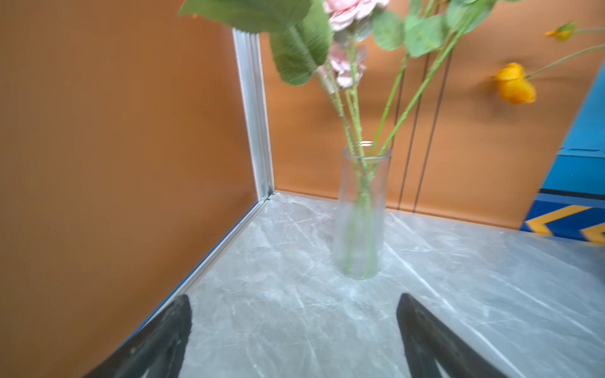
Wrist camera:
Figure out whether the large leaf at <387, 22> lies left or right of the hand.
Right
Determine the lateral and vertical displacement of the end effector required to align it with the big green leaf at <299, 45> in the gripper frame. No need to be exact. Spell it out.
One centimetre right and eleven centimetres up
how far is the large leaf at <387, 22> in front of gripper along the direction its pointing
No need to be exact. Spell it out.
Twenty-four centimetres
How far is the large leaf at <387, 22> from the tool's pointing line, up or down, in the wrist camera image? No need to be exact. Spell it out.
Fourteen centimetres up
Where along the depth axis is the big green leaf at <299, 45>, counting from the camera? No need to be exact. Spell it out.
Twenty centimetres
